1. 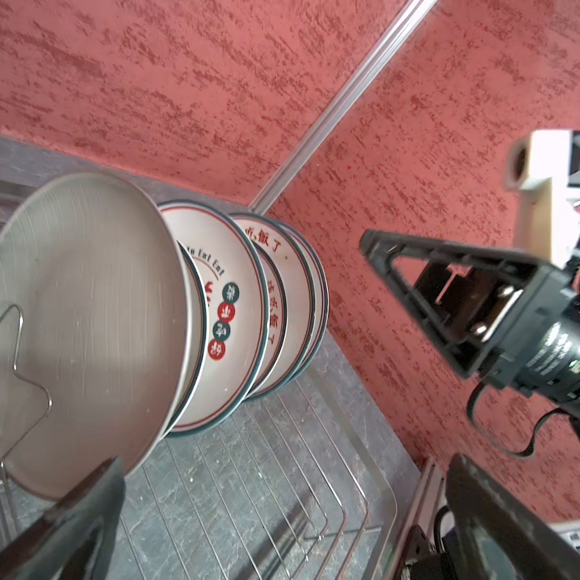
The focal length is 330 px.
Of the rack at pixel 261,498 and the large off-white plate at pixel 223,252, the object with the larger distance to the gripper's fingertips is the rack.
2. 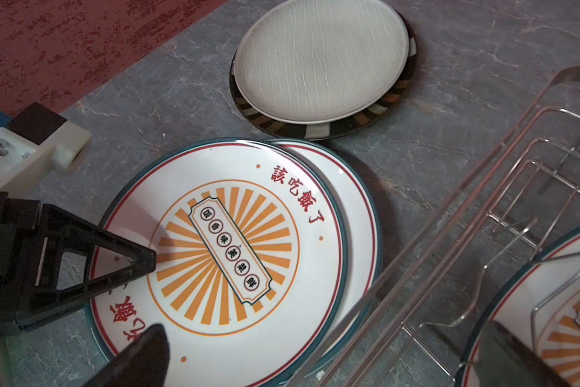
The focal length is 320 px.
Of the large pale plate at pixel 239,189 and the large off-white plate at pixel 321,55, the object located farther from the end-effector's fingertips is the large off-white plate.
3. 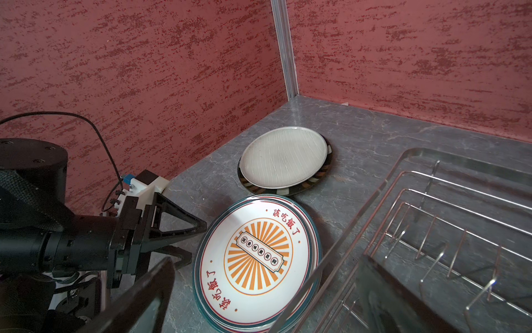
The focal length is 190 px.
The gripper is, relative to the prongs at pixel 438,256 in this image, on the left.
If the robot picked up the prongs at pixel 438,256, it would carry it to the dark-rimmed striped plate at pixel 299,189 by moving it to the left in the frame.
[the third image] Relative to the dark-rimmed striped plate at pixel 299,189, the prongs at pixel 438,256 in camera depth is closer.
